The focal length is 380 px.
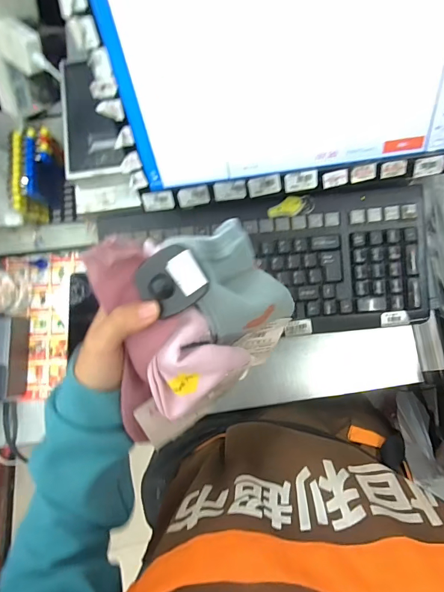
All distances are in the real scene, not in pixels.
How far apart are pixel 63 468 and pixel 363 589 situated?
21.9 centimetres

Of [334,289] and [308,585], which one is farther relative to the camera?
[334,289]

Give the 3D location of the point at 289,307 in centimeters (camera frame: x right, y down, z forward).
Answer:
(5.9, 1.0, 32.4)

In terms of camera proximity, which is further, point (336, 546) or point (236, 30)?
point (236, 30)

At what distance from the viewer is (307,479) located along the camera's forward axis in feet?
1.086

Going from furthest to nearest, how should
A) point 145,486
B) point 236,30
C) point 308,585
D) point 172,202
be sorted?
point 145,486
point 172,202
point 236,30
point 308,585

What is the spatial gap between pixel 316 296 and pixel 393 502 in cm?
22.5

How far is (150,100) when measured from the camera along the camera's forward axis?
350mm

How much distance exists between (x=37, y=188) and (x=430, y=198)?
543 mm

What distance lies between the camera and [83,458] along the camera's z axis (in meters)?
0.287

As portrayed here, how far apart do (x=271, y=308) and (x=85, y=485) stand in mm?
200

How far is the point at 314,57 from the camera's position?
0.363 meters

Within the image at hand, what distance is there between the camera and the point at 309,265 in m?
0.441

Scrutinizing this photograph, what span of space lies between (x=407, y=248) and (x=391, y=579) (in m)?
0.326

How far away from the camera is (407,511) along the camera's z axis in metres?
0.271

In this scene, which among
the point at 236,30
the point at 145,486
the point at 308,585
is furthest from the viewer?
the point at 145,486

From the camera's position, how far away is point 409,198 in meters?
0.437

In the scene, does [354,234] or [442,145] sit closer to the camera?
[442,145]

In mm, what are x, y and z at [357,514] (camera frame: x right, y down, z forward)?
(102, 164, 273)

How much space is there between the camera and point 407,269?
16.78 inches

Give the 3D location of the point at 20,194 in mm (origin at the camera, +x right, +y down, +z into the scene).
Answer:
(-290, -146, 555)

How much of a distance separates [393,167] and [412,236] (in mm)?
89

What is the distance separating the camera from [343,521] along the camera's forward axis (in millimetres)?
278
